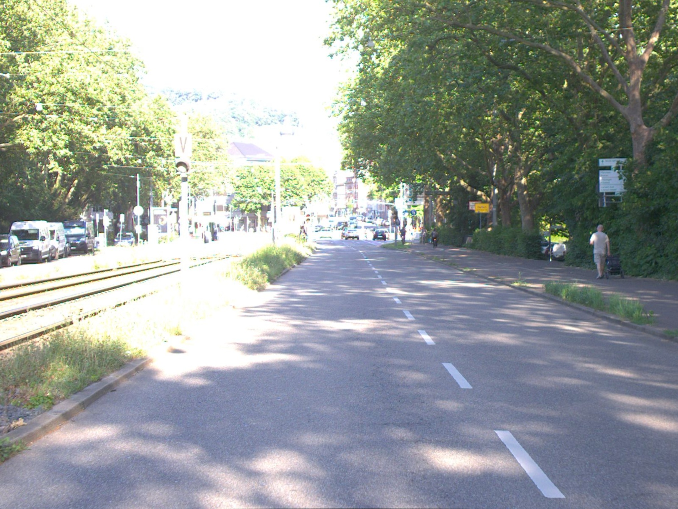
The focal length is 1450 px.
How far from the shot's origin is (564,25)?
156 ft

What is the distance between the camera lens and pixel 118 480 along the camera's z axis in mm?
9135

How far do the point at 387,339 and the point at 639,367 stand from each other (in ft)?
16.4

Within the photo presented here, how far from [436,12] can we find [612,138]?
38.9 feet

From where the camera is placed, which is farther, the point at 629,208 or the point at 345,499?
the point at 629,208

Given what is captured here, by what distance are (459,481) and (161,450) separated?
2.39 meters

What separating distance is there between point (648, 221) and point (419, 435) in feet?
117

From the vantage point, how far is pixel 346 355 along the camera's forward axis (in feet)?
61.2

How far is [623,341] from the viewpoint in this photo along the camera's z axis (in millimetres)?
21995

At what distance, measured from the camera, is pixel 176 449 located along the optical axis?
10.6 metres

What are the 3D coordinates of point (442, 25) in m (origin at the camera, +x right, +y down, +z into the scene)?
(3.28, -7.18, 45.90)

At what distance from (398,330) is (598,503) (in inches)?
606

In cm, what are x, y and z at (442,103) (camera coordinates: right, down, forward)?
(489, -707, 6848)

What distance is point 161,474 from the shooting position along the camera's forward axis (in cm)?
944

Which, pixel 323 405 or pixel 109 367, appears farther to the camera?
pixel 109 367

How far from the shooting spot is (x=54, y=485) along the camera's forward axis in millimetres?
8998

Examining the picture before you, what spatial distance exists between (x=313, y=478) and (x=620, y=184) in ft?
141

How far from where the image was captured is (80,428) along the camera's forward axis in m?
11.6

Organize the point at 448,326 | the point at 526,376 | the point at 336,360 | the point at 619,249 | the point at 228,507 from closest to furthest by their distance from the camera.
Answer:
the point at 228,507, the point at 526,376, the point at 336,360, the point at 448,326, the point at 619,249

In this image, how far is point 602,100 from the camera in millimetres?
55659

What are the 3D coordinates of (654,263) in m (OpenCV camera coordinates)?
(9.66, 0.28, 44.43)

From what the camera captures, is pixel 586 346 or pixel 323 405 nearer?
pixel 323 405

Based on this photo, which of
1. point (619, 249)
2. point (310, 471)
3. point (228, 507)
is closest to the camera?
point (228, 507)
